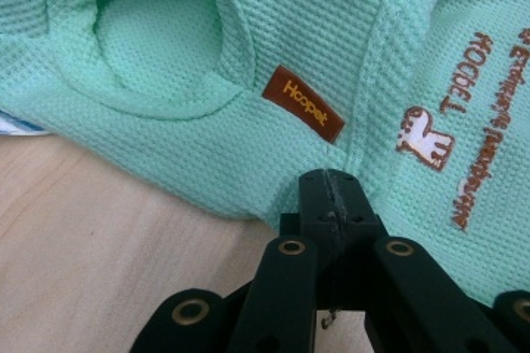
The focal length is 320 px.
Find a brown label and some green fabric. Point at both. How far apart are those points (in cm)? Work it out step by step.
Brown label: at (287, 91), depth ≈ 9.8 cm
Green fabric: at (137, 75), depth ≈ 10.0 cm
Gap across the image ≈ 4.7 cm
Depth gap = 10.0 − 9.8 = 0.2 cm
Distance = √(gap across the image² + depth gap²) = √(4.7² + 0.2²) = 4.7 cm
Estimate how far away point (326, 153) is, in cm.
9.7
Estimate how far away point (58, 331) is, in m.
0.101
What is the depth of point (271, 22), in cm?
9.7
